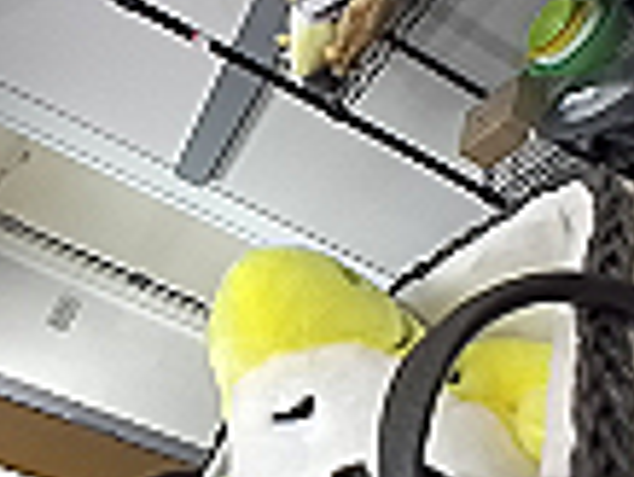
The spot at (538,125) is how far from the camera? Answer: ~3.5 ft
Does the gap between the lens and the spot at (386,95) exceed 2 ft? True or false? Answer: True
I'd like the distance from the camera to the spot at (543,136). Answer: ~3.4 ft
Please identify which of the spot at (287,194) and the spot at (90,474) is nearest the camera. Answer: The spot at (90,474)
Kindly provide the distance between the spot at (8,72) and the spot at (90,474). Answer: ~4.3 ft
What's the range from the camera to the spot at (8,72)? Answer: ~5.5 ft
